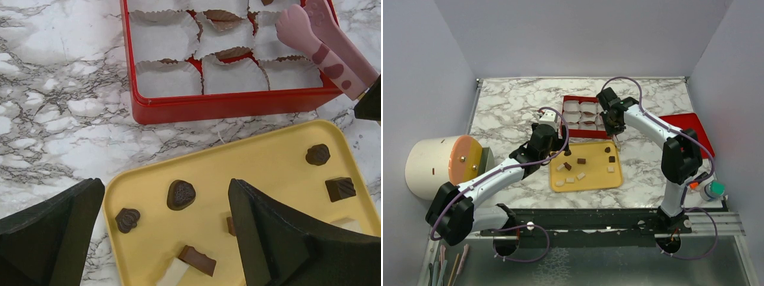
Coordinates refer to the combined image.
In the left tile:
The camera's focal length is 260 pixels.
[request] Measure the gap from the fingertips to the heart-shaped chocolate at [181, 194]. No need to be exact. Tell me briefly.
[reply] I estimate 5 inches.
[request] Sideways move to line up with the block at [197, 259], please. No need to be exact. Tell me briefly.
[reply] It's 1 inch to the right.
